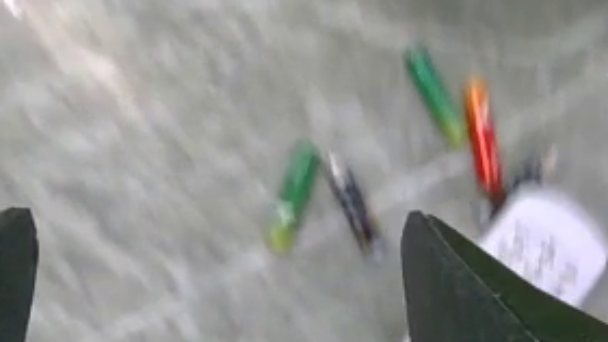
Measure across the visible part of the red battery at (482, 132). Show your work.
Physical size ~ 5.4 cm
Endpoints: (473, 78), (494, 204)
Apparent size = sqrt((494 - 473)**2 + (204 - 78)**2) = 128 px
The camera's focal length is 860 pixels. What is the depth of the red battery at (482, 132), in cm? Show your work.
Depth = focal length * physical size / apparent size = 860 * 5.4 / 128 = 36.3 cm
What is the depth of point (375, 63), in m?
0.37
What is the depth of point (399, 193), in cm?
35.9
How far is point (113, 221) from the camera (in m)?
0.35
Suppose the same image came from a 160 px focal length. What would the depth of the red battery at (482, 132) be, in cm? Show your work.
Depth = focal length * physical size / apparent size = 160 * 5.4 / 128 = 6.8 cm
